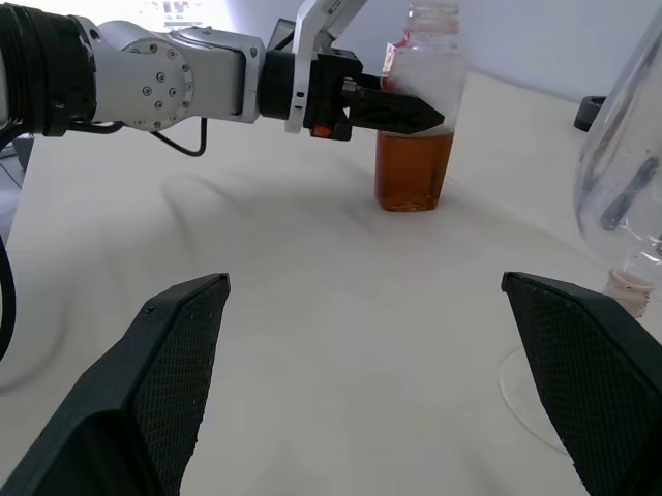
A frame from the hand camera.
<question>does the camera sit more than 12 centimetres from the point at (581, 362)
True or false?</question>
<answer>false</answer>
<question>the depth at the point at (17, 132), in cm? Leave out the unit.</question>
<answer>23.7</answer>
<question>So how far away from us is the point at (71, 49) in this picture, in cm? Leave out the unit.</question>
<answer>23.7</answer>
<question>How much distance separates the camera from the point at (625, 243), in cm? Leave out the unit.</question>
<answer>13.9</answer>
